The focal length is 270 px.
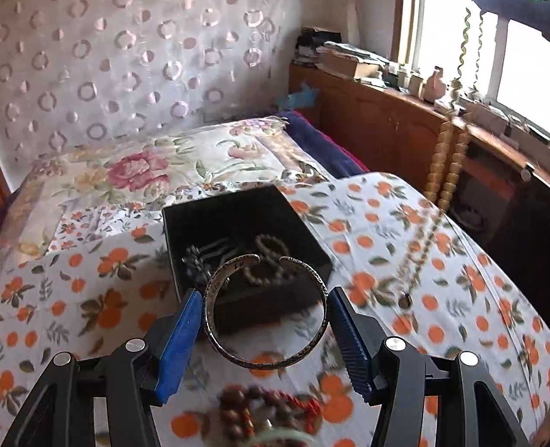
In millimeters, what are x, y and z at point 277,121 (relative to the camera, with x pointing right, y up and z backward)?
(17, 552, -1359)

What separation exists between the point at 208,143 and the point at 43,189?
764mm

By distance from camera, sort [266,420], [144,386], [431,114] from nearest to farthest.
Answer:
1. [144,386]
2. [266,420]
3. [431,114]

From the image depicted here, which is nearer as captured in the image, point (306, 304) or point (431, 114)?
point (306, 304)

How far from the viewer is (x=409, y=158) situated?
1320mm

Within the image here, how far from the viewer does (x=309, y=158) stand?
108.0 cm

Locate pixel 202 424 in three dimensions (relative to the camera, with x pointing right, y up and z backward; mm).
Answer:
(-54, -154, -154)

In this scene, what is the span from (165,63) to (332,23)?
1.386 metres

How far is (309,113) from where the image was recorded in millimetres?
1803

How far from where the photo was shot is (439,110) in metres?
1.113

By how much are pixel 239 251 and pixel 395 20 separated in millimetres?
2046

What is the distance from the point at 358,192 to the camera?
0.399 m

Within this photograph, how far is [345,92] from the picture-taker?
157.4cm

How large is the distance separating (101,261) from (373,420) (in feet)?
1.071

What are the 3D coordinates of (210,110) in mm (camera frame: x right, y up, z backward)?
(-503, 894, -1926)

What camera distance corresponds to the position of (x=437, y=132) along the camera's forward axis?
3.612 feet

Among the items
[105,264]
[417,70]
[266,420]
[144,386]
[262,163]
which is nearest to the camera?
[144,386]

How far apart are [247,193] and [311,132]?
1064 mm

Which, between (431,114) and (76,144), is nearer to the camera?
(431,114)

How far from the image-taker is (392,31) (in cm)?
141.5

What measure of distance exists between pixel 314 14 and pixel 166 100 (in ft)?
4.672

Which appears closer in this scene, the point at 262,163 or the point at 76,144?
the point at 262,163

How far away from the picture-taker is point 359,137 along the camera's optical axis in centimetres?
160.5
